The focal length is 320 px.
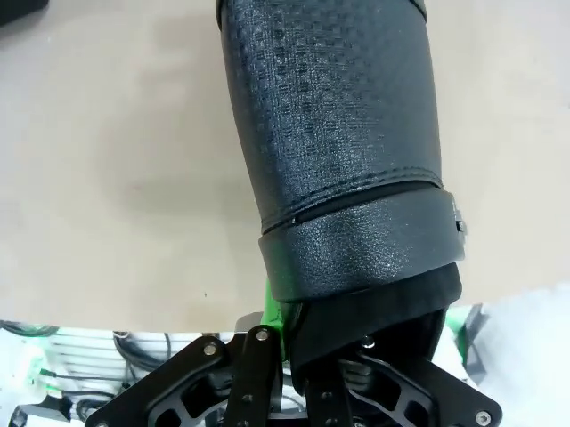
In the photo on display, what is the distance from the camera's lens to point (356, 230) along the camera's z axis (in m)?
0.077

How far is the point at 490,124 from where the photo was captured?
0.237 metres

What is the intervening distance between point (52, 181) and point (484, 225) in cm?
39.8

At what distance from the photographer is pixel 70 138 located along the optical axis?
0.194 meters

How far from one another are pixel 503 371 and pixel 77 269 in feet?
6.690

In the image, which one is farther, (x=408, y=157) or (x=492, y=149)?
(x=492, y=149)

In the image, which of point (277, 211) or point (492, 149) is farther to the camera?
point (492, 149)

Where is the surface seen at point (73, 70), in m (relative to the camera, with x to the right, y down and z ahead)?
(-0.147, -0.105, 0.172)

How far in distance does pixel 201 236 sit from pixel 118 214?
6.9 centimetres

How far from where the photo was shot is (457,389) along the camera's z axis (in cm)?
7.3

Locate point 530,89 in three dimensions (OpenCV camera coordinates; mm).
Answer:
(230, -126, 223)

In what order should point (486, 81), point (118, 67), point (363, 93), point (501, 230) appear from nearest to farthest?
1. point (363, 93)
2. point (118, 67)
3. point (486, 81)
4. point (501, 230)

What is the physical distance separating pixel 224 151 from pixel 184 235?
0.075 metres

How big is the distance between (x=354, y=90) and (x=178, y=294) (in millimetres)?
248

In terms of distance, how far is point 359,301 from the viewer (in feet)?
0.264

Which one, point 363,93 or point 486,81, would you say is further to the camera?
point 486,81

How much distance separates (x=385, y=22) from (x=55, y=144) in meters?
0.232

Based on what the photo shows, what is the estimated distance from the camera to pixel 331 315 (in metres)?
0.084

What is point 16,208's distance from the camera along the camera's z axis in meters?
0.209

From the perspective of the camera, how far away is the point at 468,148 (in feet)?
0.802

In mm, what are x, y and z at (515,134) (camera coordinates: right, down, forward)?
(217, -83, 244)

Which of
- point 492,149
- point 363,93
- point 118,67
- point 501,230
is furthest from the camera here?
point 501,230

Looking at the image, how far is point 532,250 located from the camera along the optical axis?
1.067 feet
